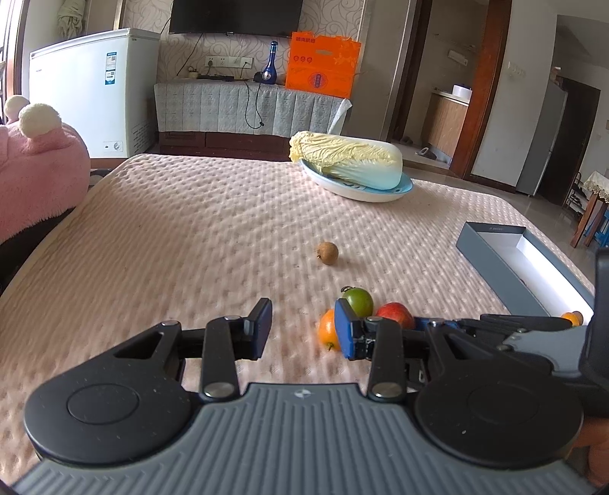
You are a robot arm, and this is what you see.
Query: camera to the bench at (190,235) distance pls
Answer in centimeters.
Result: 30.0 cm
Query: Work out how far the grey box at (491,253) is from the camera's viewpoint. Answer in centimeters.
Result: 30.5 cm
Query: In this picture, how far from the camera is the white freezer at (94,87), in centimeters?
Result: 111.6 cm
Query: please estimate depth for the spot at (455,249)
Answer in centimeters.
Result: 37.1 cm
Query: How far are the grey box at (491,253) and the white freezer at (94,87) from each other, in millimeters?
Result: 1865 mm
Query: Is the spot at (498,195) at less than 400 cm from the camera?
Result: yes
